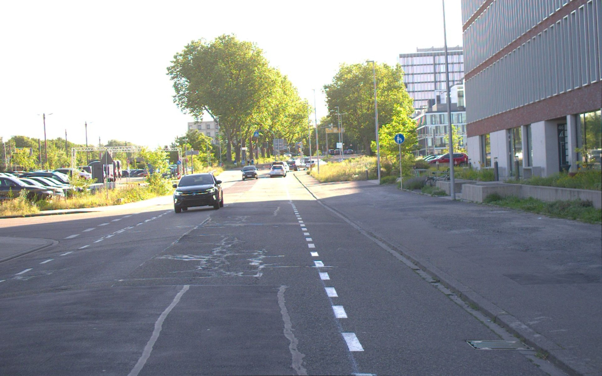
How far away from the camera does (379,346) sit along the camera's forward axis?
9.05m

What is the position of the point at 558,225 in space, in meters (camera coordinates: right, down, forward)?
(5.64, 0.90, 23.36)

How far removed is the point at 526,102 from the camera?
54.9 metres

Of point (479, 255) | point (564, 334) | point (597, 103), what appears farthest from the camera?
point (597, 103)

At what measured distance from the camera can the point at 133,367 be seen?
26.7ft

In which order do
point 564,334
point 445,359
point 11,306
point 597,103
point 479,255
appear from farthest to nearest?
point 597,103
point 479,255
point 11,306
point 564,334
point 445,359

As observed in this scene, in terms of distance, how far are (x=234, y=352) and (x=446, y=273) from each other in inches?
262

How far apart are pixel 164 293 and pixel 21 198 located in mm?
40780

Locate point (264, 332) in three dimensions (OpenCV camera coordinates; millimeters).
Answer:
(-313, 1338, 9752)

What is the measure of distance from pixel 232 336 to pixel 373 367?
1.66 meters

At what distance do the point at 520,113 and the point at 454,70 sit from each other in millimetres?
15354

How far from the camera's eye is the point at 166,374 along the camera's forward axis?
25.9 ft

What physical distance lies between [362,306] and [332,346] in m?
2.66

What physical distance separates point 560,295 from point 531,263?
332 centimetres

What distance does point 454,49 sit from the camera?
141 ft

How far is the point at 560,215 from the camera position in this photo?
89.5ft

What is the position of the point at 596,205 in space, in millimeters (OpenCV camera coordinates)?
(7597, 527, 27437)

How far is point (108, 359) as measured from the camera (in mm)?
8420

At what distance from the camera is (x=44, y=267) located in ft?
63.5

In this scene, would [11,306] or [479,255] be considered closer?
[11,306]

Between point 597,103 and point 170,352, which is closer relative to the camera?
point 170,352

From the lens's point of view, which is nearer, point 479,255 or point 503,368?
point 503,368

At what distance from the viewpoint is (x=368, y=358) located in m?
8.51
